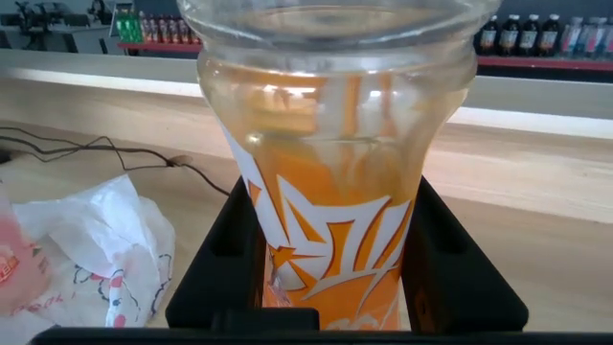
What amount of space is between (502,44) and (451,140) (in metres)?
1.328

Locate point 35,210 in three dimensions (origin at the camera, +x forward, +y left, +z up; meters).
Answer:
(0.388, 0.331, -0.046)

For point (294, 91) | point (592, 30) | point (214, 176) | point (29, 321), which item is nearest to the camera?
point (294, 91)

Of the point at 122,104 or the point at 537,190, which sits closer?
the point at 537,190

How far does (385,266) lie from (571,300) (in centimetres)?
33.0

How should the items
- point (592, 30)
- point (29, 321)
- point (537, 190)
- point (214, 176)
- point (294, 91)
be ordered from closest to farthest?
point (294, 91), point (29, 321), point (537, 190), point (214, 176), point (592, 30)

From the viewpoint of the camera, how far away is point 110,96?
2.001ft

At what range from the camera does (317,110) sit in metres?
0.066

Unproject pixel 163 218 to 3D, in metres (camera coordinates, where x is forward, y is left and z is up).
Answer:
(0.381, 0.172, -0.056)

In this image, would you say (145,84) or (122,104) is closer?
(145,84)

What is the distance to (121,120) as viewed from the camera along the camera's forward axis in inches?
25.02

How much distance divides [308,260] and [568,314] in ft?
1.101

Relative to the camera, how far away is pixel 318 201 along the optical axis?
0.240 ft

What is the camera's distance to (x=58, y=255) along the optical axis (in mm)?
370

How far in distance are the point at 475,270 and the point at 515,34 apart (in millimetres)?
1682

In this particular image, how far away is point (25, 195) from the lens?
0.500m

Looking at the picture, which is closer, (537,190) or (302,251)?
(302,251)

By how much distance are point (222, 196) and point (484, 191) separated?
1.204 feet

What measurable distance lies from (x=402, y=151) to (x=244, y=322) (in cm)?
4.8

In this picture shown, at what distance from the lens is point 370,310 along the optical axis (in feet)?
0.307

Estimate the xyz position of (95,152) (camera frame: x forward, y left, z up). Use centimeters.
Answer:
(60.8, 40.5, 3.8)

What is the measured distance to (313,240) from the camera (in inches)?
3.08

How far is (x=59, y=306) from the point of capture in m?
0.322
